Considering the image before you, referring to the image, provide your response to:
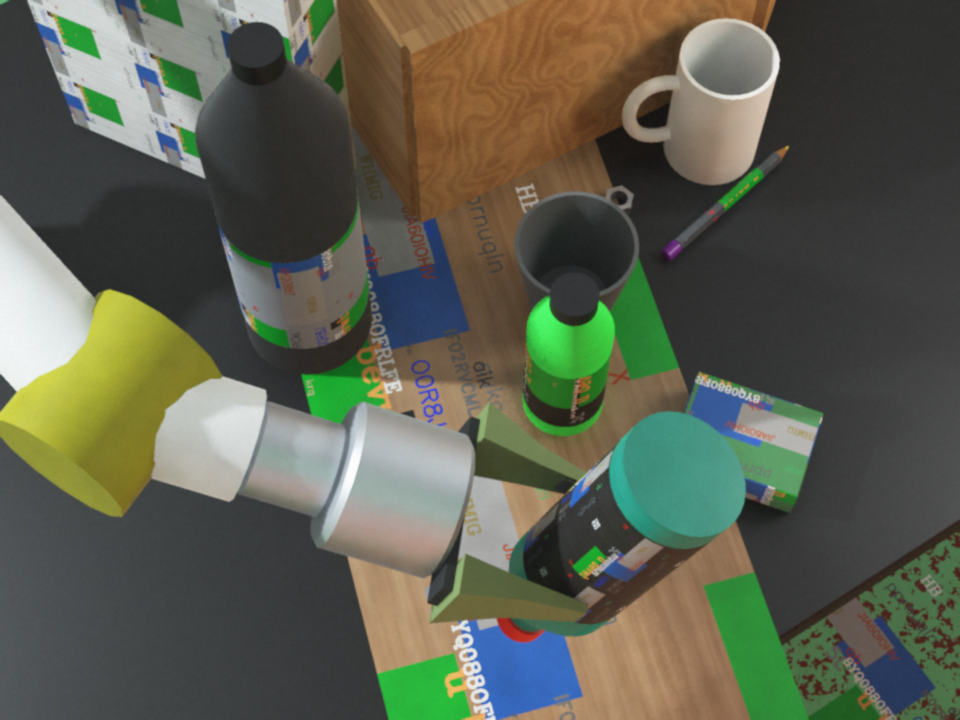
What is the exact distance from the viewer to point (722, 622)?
3.393 feet

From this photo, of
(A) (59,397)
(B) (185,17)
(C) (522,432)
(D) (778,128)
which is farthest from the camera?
(D) (778,128)

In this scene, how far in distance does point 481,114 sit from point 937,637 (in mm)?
1163

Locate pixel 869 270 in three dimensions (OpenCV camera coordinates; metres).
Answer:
(0.278, -0.064, 1.149)

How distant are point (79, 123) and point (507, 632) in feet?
1.756

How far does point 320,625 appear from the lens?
3.389 feet

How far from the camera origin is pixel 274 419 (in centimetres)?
78.8

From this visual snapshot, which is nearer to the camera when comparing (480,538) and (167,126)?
(480,538)

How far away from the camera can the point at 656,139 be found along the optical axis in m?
1.167

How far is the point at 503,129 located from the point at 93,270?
0.308 m

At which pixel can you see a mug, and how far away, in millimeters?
(705, 118), 1111 millimeters

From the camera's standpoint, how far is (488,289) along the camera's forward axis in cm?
114.1

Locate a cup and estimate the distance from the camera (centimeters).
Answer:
(576, 244), 112.6 centimeters

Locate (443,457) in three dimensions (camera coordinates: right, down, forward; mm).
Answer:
(-18, 48, 796)

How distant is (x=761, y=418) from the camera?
106.5 centimetres

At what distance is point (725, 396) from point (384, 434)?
35.2cm

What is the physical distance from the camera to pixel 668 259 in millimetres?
1148

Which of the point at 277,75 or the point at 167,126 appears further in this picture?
the point at 167,126

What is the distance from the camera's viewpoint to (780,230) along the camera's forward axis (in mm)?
1164
